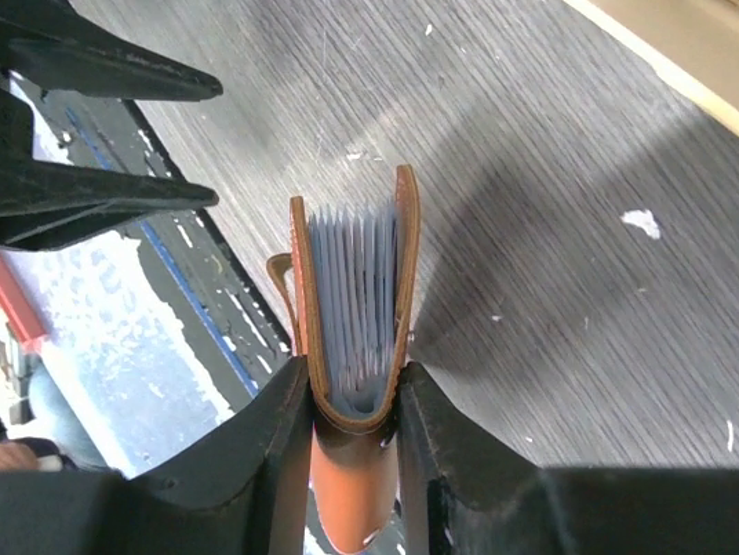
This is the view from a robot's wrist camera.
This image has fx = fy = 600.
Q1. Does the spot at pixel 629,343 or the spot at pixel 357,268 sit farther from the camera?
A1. The spot at pixel 629,343

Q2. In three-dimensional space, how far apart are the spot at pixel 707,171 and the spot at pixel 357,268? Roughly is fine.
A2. Around 9cm

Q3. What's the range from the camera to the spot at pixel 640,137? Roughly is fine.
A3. Around 15cm

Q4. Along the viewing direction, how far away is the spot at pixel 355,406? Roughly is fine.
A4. Around 14cm

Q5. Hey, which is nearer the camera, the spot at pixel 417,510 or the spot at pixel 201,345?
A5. The spot at pixel 417,510

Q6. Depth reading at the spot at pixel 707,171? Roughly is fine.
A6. Around 14cm

